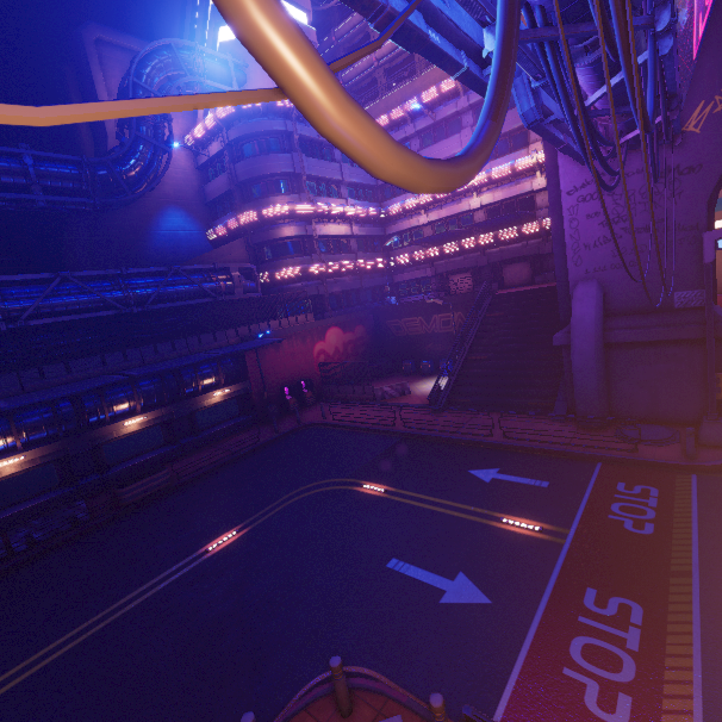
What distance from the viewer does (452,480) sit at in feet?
47.4

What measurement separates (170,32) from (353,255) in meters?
23.6

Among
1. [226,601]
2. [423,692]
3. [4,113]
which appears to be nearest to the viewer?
[4,113]

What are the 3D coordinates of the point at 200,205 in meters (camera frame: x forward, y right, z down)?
(32.95, -13.82, -13.45)

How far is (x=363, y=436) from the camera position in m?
20.7

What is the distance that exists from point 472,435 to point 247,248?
22.7 metres

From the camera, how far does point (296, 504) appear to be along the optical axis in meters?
14.8

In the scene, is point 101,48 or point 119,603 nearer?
point 119,603

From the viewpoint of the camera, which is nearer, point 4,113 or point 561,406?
point 4,113

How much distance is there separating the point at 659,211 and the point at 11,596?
26.3 m

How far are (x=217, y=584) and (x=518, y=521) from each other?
906cm

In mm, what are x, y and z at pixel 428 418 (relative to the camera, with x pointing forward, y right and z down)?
(21035, 3724, 3170)

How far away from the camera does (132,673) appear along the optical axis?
8.72 m

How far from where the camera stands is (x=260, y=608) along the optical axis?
32.6 ft

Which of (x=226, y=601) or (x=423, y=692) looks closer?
(x=423, y=692)

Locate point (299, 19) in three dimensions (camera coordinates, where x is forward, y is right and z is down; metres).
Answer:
(31.63, -5.10, -28.48)

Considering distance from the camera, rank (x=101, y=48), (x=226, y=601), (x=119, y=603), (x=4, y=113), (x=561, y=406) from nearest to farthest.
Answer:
1. (x=4, y=113)
2. (x=226, y=601)
3. (x=119, y=603)
4. (x=561, y=406)
5. (x=101, y=48)

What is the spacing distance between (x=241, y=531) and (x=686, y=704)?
1213 centimetres

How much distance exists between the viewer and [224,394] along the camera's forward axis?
80.4 feet

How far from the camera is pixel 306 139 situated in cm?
3084

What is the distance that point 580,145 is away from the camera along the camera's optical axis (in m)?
7.61

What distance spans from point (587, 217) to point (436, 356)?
1752 centimetres

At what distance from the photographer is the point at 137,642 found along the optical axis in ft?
31.4
